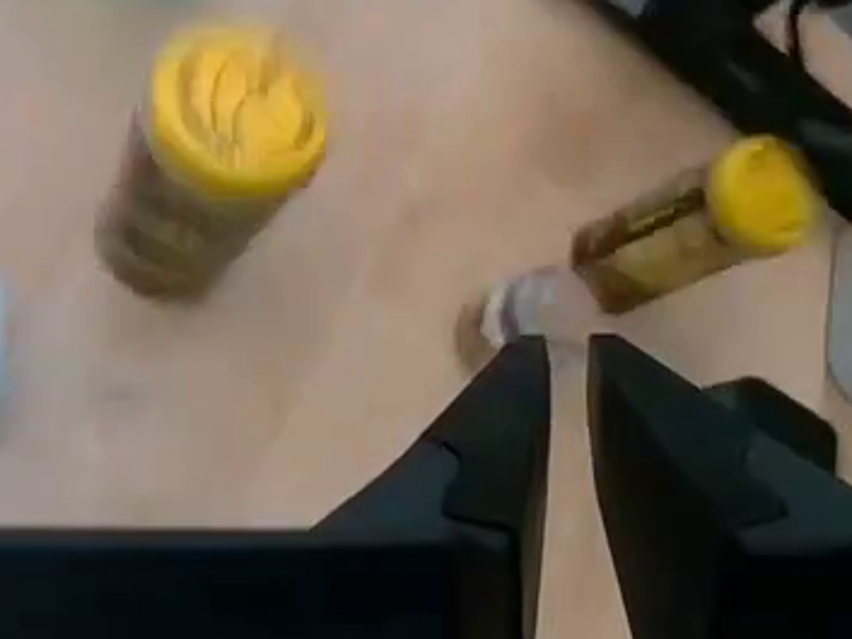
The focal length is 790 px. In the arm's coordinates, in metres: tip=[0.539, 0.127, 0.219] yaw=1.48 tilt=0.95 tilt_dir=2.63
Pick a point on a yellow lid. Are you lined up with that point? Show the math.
Yellow lid: at (235, 112)
Spot straight below the gripper: (222, 543)
Gap right in the image ~ -0.037 m
Gap up in the image ~ 0.095 m
Image right, in the arm's axes = (cos(yaw), sin(yaw)) = (cos(1.48), sin(1.48)) = (0.091, 0.996)
Image up, in the arm's axes = (-sin(yaw), cos(yaw)) = (-0.996, 0.091)
Move = gap right * image right + gap up * image up = -0.037 * (0.091, 0.996) + 0.095 * (-0.996, 0.091) = (-0.098, -0.028) m
Goal = tip + move = (0.539, 0.127) + (-0.098, -0.028) = (0.441, 0.099) m
Length of the move = sqrt((-0.098)**2 + (-0.028)**2) = 0.102 m
Lined up (within 0.02 m)? 0.102 >= 0.02, so no
